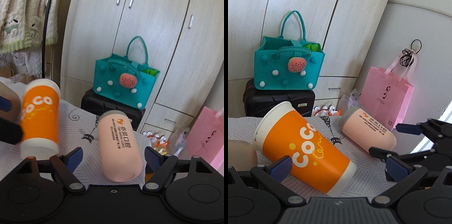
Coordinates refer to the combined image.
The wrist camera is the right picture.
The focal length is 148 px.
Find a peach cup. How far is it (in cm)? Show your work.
Location: (368, 130)
Edges: (358, 145), (377, 121)
Span in pixels = √((377 − 358)² + (145 − 121)²) = 31 px
Physical span ≈ 6.0 cm
Distance = focal length × physical span / span in pixels = 148 × 6.0 / 31 = 28.6 cm
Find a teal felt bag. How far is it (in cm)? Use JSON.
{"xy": [288, 65], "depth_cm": 52.0}
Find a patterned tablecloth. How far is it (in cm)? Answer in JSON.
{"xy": [356, 186], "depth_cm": 22.9}
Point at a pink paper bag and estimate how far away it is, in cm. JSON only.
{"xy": [387, 99], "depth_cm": 75.8}
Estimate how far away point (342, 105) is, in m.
1.131
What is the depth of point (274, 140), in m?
0.172
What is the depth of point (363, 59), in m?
0.973
